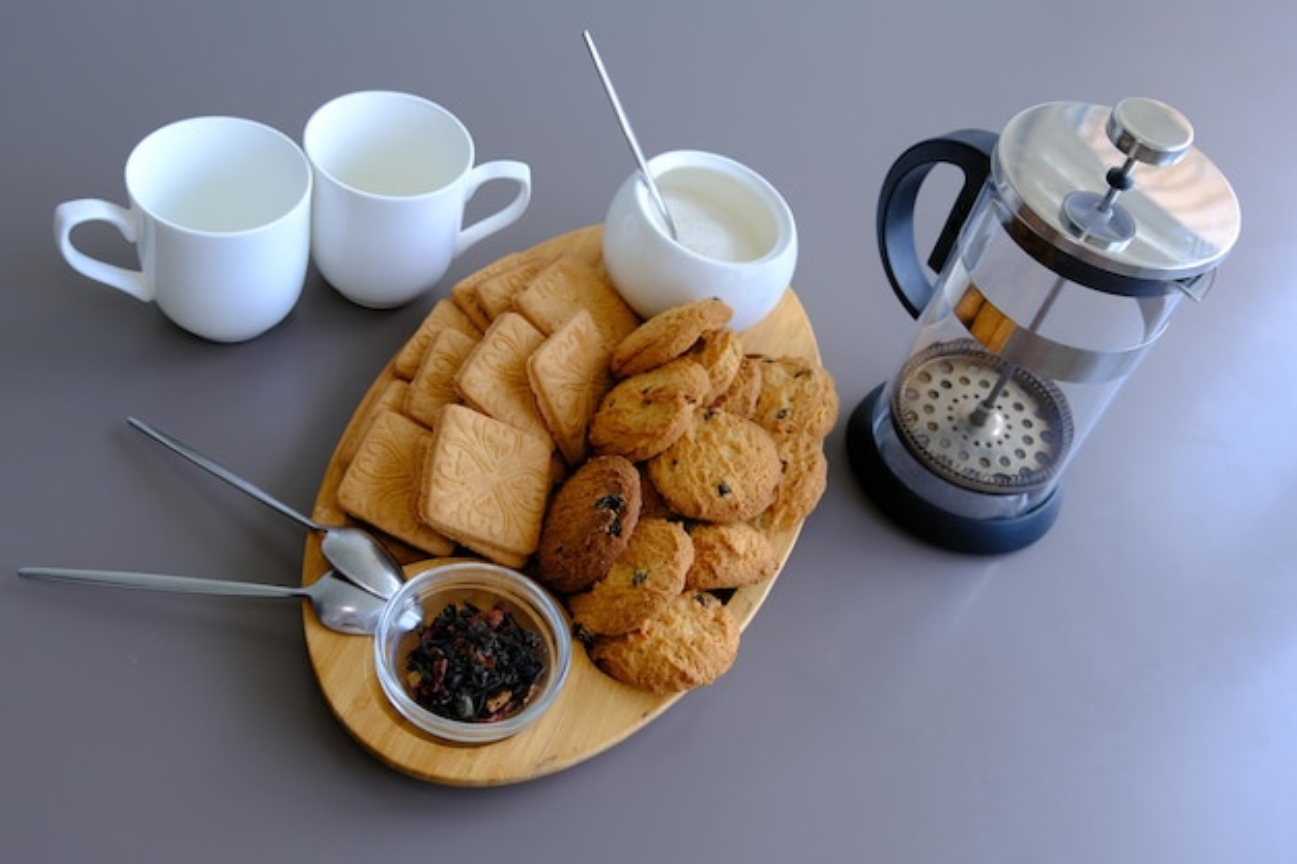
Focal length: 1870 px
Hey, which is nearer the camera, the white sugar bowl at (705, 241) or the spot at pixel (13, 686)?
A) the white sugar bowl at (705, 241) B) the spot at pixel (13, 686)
B
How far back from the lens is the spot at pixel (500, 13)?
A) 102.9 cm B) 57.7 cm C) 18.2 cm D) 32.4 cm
A
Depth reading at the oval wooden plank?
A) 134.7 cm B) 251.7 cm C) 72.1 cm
C
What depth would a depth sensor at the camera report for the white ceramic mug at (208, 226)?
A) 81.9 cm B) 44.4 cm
A
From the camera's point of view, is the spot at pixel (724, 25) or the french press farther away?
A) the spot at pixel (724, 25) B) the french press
A
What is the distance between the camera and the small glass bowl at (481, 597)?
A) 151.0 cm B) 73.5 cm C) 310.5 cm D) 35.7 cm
B
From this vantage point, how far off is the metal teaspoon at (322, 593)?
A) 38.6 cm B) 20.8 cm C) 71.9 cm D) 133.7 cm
C
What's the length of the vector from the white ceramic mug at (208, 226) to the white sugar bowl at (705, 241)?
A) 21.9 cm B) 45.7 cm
A
